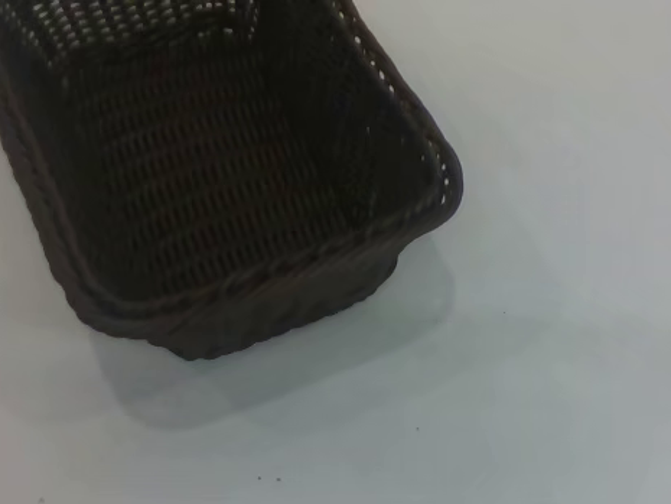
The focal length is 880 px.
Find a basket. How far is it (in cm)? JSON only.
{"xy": [204, 189], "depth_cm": 53.0}
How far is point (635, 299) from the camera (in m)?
0.525
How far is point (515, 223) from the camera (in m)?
0.549
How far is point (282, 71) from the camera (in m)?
0.550
